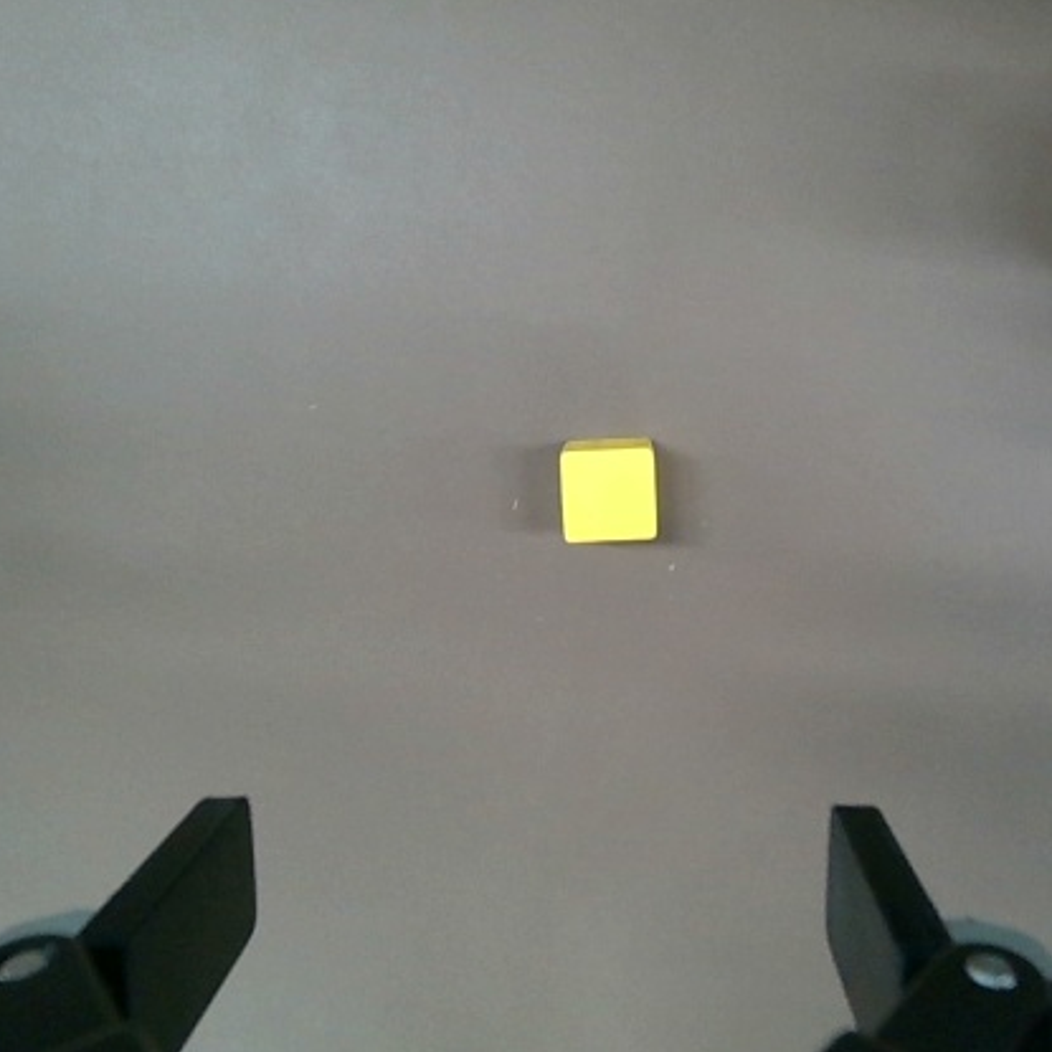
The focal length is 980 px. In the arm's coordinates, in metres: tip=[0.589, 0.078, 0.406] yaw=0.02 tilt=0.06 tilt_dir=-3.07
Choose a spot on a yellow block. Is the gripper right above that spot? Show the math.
Yellow block: at (604, 475)
Spot straight below the gripper: (629, 504)
Offset right in the image ≈ -0.013 m
Offset up in the image ≈ 0.016 m
Image right, in the arm's axes = (cos(yaw), sin(yaw)) = (cos(0.02), sin(0.02)) = (1.000, 0.020)
Image up, in the arm's axes = (-sin(yaw), cos(yaw)) = (-0.020, 1.000)
Move = offset right × image right + offset up × image up = -0.013 × (1.000, 0.020) + 0.016 × (-0.020, 1.000) = (-0.013, 0.016) m
Goal = tip + move = (0.589, 0.078) + (-0.013, 0.016) = (0.576, 0.094) m
Distance to move = √((-0.013)² + 0.016²) = 0.021 m
Lined up (within 0.02 m)? 0.021 ≥ 0.02, so no
